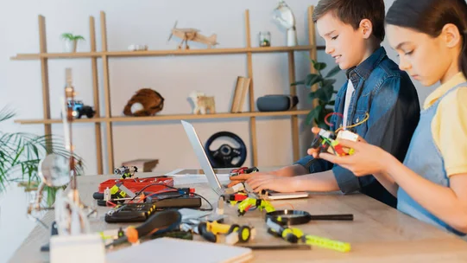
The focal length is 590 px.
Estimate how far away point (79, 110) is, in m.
4.016
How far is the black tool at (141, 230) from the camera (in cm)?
117.7
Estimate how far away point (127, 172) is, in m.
2.261
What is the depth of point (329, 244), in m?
1.089
